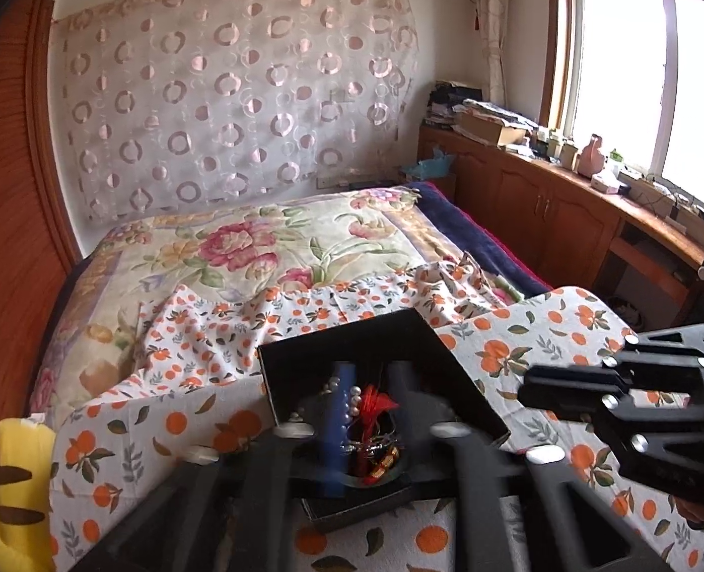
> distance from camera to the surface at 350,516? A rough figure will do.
13 centimeters
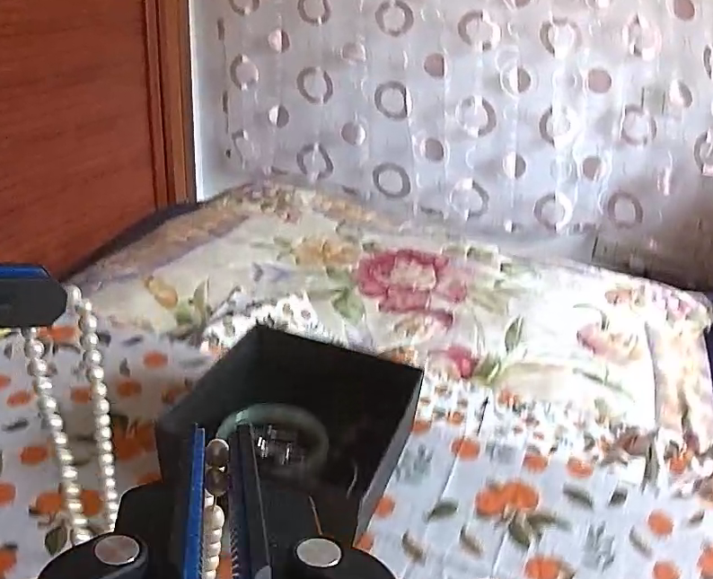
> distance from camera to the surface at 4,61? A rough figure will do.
83 centimeters
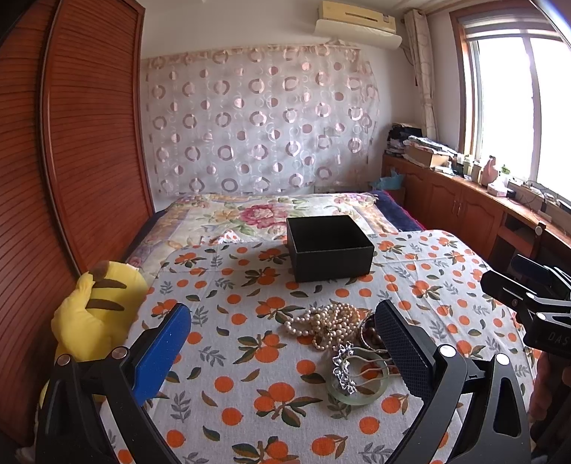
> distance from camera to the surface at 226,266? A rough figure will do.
40 centimeters
